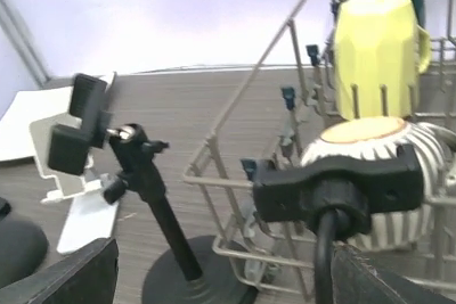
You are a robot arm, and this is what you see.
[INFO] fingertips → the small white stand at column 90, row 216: 41.6 centimetres
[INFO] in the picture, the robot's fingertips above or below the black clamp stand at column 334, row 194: below
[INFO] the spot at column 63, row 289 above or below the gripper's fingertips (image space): below
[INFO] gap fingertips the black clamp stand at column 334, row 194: 6.6 centimetres
